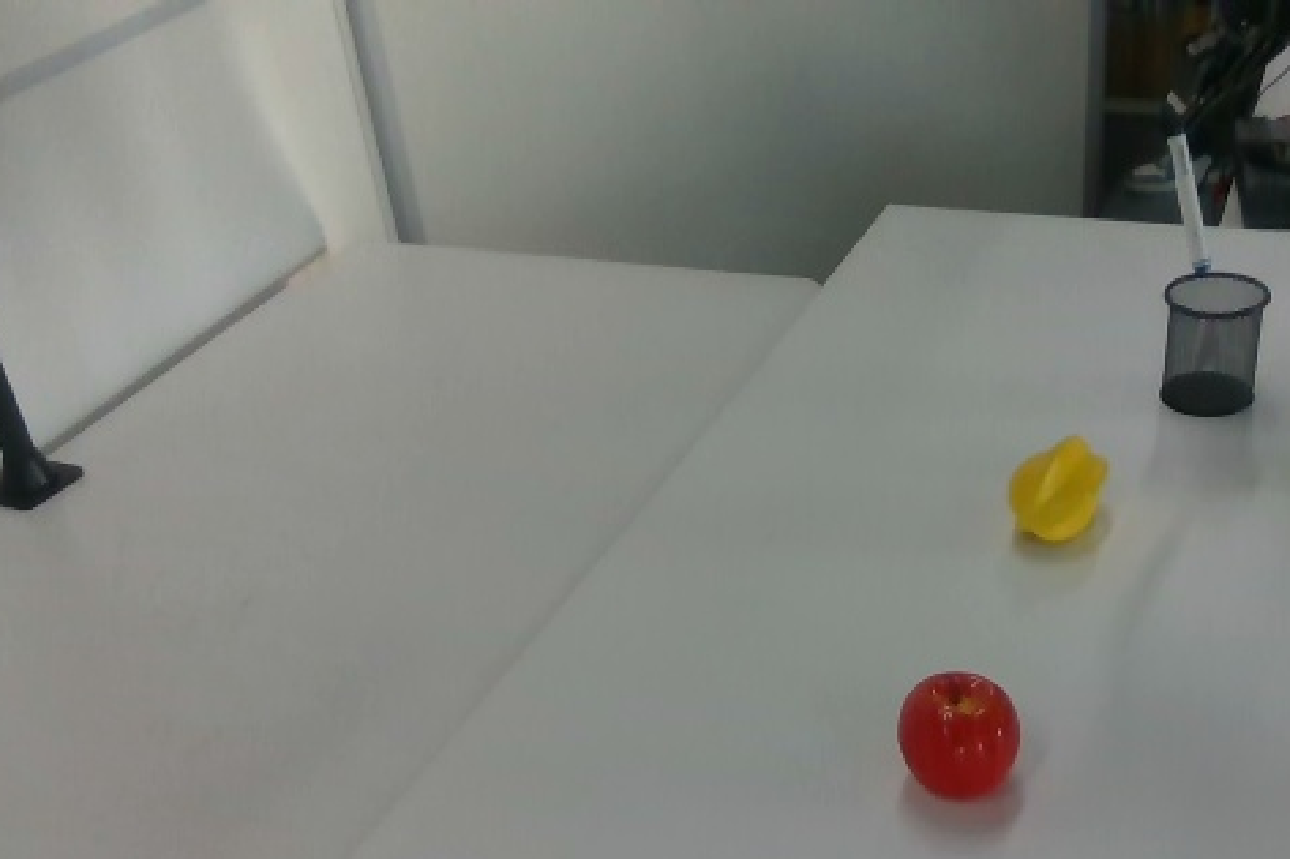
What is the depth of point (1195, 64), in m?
1.277
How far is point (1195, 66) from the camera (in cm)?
127.9
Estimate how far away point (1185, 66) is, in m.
1.295
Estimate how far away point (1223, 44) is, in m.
1.279
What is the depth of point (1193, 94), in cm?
131.4
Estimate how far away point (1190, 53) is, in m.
1.276
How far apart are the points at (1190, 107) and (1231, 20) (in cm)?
8.9
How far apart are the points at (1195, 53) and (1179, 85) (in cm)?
4.8
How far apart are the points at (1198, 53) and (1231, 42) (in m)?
0.028
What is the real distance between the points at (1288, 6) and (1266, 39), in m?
0.061
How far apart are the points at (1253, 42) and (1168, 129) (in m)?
0.099
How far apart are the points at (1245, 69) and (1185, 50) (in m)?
0.076
